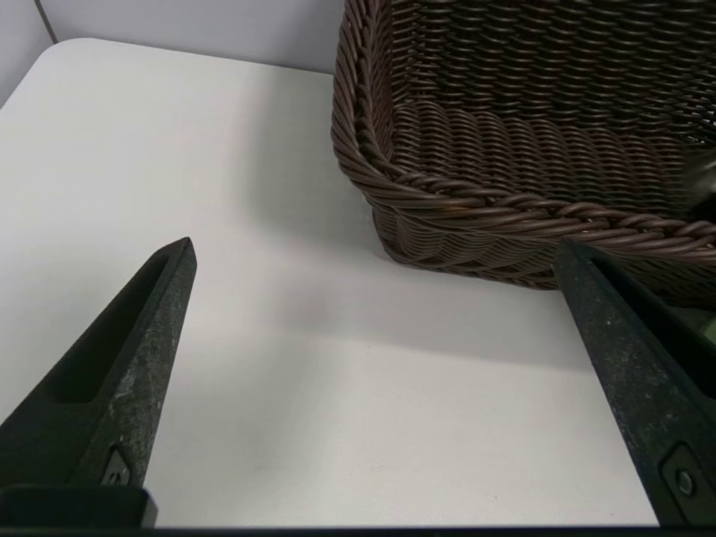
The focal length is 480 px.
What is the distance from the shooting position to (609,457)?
23.7cm

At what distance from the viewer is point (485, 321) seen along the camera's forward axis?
10.49 inches

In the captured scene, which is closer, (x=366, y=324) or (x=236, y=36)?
(x=366, y=324)

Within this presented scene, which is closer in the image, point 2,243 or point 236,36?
point 2,243

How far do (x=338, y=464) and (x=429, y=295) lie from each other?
0.102 metres

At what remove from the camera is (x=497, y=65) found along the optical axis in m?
0.317

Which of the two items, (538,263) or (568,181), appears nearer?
(538,263)

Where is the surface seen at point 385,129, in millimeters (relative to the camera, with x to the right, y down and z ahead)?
(16, -84, 291)

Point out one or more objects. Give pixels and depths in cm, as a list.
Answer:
- brown basket [530,150]: 32.4 cm

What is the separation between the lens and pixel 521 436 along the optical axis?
0.775ft

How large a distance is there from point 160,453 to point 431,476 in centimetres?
12.2

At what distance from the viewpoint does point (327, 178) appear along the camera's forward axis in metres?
0.304

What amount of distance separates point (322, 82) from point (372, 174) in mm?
202

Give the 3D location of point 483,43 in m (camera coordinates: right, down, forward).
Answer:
(0.079, -0.143, 0.308)

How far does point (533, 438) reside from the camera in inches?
9.32

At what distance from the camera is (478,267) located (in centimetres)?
26.4

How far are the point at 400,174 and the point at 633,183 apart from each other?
214 millimetres

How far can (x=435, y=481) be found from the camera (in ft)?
0.722
